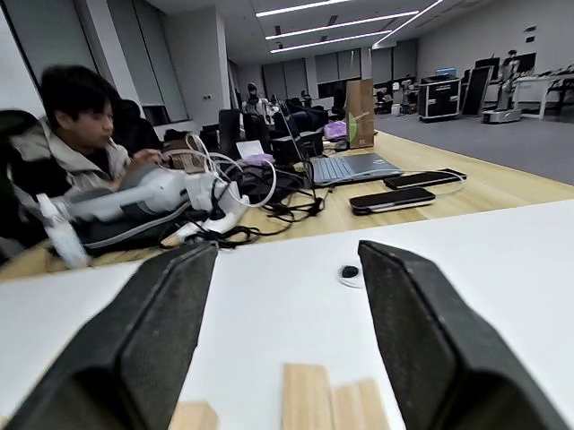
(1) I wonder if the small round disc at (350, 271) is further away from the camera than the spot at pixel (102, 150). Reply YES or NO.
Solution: NO
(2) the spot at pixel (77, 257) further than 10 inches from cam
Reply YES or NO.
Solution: YES
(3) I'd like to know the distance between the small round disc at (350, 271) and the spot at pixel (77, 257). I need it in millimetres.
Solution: 520 millimetres
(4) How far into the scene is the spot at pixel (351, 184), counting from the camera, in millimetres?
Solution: The spot at pixel (351, 184) sits about 743 millimetres away.
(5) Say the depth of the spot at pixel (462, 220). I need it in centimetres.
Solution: The spot at pixel (462, 220) sits about 43.7 centimetres away.
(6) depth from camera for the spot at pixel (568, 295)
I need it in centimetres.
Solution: 26.5 centimetres, roughly.
